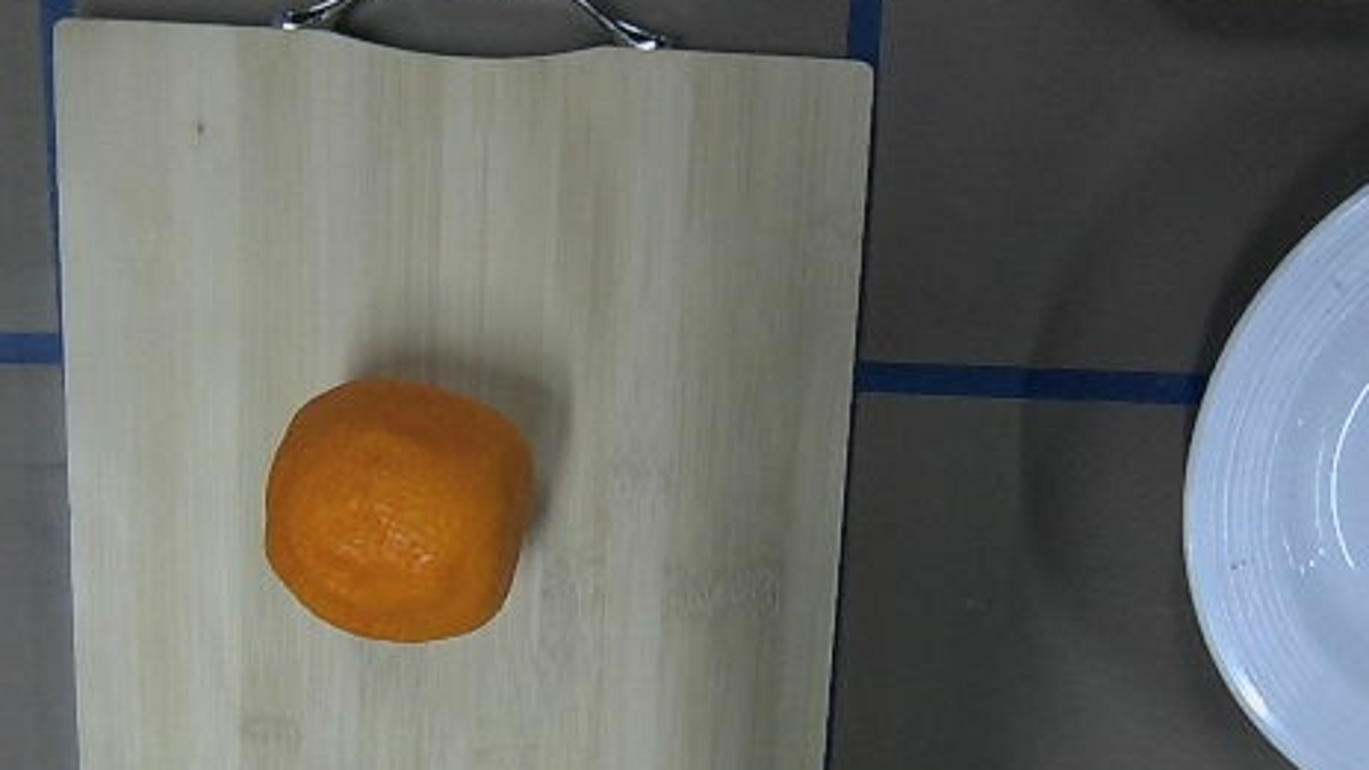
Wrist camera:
What's the grasp width for the orange? Answer in cm. A rough figure will do. Don't use digits.
Answer:
seven centimetres
Estimate how far from the lens the orange is. Answer in cm. A rough figure will do. Don't use digits.
Answer:
thirty-six centimetres
